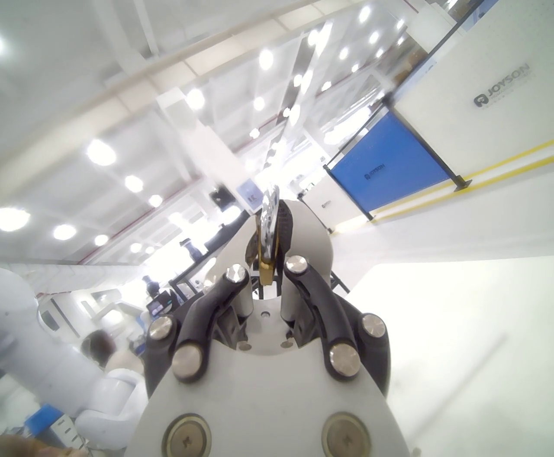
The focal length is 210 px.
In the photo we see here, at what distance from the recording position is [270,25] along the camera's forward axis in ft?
10.34

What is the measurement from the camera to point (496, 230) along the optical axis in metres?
1.22

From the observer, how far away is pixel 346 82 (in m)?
5.98

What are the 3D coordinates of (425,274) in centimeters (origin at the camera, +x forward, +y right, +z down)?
(47.5, 35.7, 13.4)

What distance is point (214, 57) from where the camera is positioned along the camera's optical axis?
2.93 metres

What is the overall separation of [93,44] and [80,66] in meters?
0.32

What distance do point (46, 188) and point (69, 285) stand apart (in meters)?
2.42

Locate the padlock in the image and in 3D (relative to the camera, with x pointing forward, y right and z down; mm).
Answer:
(265, 264), at (135, -6, 31)

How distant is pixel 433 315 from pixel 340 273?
2390 mm

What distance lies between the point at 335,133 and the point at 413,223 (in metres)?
4.81

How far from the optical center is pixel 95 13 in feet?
6.56

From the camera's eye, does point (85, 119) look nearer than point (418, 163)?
No

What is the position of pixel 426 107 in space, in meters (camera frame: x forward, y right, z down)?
(1.758, 1.350, -0.964)

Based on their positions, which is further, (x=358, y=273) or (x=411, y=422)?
(x=358, y=273)

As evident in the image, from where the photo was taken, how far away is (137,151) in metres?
3.62

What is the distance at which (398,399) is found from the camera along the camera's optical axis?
29.1 cm

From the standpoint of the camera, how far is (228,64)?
3026 millimetres

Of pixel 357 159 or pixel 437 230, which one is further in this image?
pixel 357 159
